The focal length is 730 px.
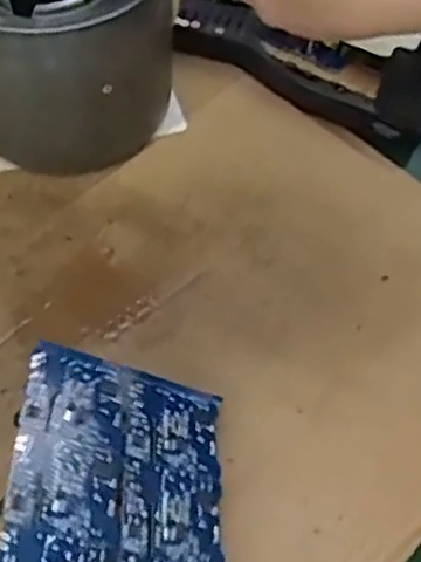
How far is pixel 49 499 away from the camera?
28.0 cm

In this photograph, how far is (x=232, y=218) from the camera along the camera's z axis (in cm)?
43.6

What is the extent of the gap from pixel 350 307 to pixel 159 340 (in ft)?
0.34

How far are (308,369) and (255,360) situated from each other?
0.088 ft

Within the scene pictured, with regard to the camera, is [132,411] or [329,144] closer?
[132,411]

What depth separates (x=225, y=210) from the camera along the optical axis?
439 mm

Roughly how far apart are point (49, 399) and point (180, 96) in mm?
258

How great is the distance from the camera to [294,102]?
0.49 metres

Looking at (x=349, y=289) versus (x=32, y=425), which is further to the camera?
(x=349, y=289)

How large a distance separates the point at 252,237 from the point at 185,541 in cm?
18.9

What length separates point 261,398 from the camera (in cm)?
37.5

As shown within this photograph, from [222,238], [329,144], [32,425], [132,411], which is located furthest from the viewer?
[329,144]

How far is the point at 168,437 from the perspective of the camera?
331 millimetres

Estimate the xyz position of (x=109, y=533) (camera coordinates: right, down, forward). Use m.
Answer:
(-0.040, 0.100, 0.285)

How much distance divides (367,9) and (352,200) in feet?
0.52

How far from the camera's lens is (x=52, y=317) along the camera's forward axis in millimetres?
399

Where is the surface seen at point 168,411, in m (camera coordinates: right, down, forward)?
(-0.020, 0.061, 0.340)

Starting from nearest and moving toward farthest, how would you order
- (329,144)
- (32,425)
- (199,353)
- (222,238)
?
1. (32,425)
2. (199,353)
3. (222,238)
4. (329,144)

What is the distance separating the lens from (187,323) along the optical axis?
1.297ft

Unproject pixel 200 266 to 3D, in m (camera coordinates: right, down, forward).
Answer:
(-0.006, -0.008, 0.415)

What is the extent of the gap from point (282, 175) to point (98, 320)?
147 mm

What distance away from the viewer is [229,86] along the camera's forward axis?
0.49m
